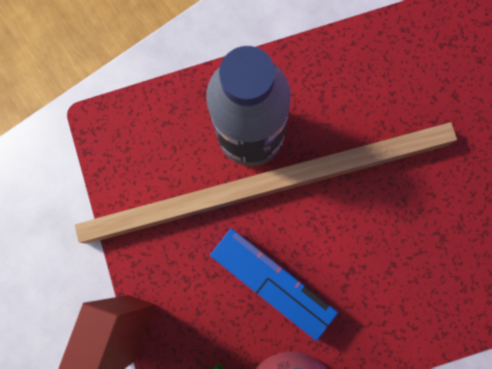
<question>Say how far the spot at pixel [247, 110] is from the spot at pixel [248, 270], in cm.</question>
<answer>12 cm</answer>
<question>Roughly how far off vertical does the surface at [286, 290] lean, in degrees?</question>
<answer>90°</answer>
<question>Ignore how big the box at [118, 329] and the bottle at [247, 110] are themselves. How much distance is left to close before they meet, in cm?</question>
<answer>12 cm</answer>
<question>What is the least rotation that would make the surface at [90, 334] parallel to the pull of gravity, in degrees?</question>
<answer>90°</answer>
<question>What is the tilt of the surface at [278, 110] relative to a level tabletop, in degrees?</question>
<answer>64°</answer>
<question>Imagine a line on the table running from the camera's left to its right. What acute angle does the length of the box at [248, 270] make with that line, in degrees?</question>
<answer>38°</answer>
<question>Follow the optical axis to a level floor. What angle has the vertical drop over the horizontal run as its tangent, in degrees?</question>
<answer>81°</answer>
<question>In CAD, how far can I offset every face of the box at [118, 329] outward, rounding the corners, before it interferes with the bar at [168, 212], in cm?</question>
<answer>5 cm</answer>
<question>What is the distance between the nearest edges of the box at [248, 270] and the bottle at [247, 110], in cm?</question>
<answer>5 cm</answer>
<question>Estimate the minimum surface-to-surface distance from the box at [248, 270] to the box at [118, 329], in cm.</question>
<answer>5 cm</answer>
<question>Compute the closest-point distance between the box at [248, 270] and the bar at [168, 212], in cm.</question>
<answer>2 cm</answer>
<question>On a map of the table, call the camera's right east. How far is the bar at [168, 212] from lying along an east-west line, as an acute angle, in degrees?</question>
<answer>15°</answer>
